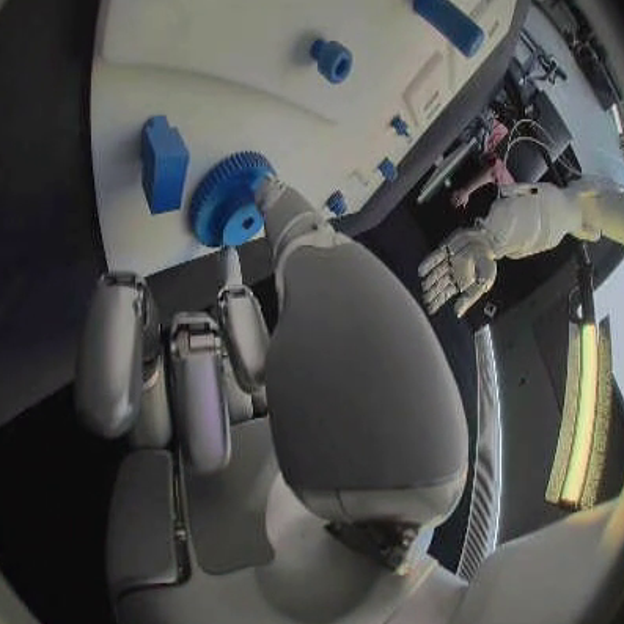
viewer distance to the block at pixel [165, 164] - 5.1 cm
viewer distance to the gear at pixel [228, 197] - 10.8 cm
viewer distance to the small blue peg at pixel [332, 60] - 6.2 cm
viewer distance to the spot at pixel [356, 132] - 16.3 cm
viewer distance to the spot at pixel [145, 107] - 4.7 cm
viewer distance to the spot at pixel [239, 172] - 10.1 cm
